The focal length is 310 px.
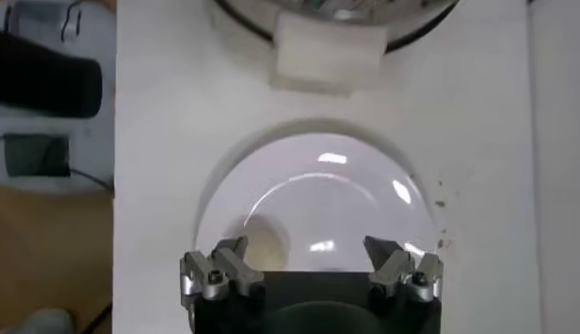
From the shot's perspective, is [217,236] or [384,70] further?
[384,70]

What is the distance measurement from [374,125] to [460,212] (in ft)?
0.573

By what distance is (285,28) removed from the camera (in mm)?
224

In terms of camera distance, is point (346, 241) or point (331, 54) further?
point (346, 241)

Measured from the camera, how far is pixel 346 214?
41.8 centimetres

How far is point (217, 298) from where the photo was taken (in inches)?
5.58

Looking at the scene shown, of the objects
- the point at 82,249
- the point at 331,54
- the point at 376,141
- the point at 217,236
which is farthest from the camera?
the point at 82,249

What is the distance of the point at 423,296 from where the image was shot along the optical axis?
14.5 centimetres

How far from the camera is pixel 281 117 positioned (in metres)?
0.422

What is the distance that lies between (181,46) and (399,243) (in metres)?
0.395

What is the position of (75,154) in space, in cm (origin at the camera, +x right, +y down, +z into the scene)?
(-61.0, -3.6, 88.8)

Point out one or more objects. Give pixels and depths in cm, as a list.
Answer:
- plate [308,183]: 41.1 cm

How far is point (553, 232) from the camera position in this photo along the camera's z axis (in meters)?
0.422

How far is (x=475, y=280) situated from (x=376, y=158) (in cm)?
22.9

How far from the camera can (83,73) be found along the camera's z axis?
2.864 ft

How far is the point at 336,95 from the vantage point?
43.0 centimetres

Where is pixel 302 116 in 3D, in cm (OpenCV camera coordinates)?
(1.7, -6.8, 42.4)

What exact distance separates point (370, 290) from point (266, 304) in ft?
0.167
